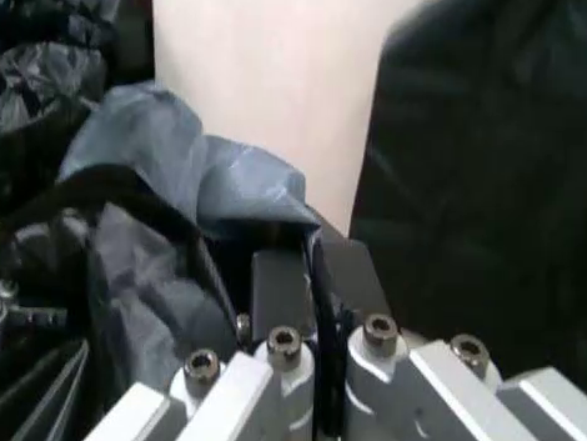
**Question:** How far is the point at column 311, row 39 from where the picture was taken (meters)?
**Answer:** It's about 0.47 m away.

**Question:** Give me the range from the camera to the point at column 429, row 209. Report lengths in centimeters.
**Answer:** About 37 cm.

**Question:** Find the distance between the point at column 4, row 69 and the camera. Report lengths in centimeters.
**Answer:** The depth is 59 cm.

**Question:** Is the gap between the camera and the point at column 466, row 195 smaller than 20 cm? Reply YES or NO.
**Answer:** NO.

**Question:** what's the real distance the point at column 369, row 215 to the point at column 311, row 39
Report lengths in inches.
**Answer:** It's about 7 in.

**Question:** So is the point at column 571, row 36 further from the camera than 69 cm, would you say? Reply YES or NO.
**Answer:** NO.

